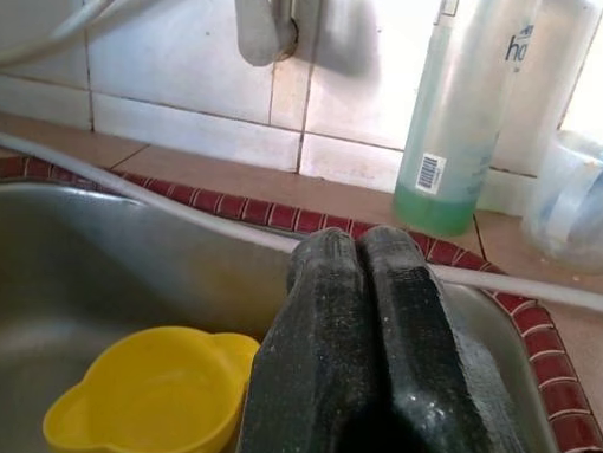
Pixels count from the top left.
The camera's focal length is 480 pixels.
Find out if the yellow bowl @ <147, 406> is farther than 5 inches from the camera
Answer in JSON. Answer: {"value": true}
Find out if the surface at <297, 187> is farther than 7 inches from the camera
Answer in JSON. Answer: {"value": true}
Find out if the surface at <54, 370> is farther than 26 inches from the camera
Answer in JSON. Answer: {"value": false}
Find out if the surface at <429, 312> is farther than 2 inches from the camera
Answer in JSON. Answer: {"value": true}
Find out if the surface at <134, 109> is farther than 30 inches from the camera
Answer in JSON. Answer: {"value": false}
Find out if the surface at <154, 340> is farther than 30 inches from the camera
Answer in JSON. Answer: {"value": false}
